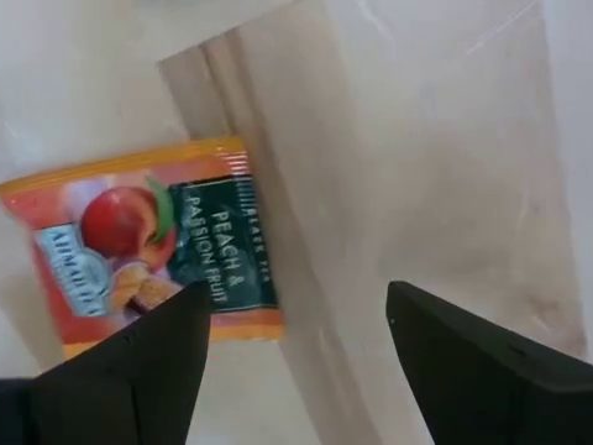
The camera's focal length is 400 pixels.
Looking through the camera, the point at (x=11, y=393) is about 3.3 centimetres away.
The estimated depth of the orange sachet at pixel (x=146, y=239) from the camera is 11.2 centimetres.
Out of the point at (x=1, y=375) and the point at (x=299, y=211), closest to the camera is the point at (x=299, y=211).
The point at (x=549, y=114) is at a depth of 10.0 centimetres.
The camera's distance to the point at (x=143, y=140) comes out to 10.6 centimetres.
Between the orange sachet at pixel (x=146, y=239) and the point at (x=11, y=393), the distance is 8.1 centimetres.
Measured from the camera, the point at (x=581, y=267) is 11.3 centimetres away.
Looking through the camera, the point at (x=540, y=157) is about 10.3 centimetres away.
